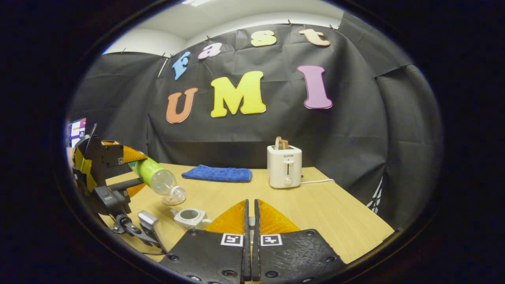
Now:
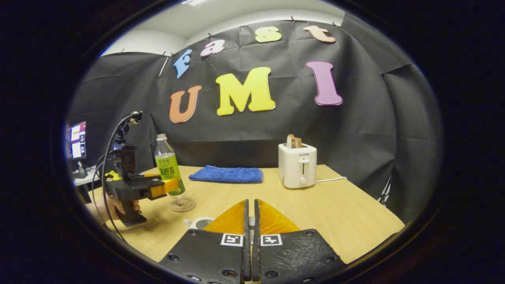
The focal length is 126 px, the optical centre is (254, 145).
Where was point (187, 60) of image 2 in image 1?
[185, 63]
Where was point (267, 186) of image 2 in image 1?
[254, 185]
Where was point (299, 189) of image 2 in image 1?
[284, 189]
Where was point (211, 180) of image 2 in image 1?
[202, 178]
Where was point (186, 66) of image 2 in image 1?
[184, 68]
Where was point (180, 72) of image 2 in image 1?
[177, 74]
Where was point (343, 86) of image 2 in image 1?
[334, 90]
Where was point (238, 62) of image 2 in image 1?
[232, 66]
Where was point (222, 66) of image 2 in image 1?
[217, 69]
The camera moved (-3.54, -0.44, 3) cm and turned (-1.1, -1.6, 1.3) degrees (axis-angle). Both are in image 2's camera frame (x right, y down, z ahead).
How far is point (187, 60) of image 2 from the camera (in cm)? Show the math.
In image 1: (185, 63)
Lens distortion: too large to triangulate
Depth by eye ≈ 84.0 cm
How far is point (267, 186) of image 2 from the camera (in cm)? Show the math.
In image 1: (254, 185)
Lens distortion: too large to triangulate
Depth by eye ≈ 51.2 cm
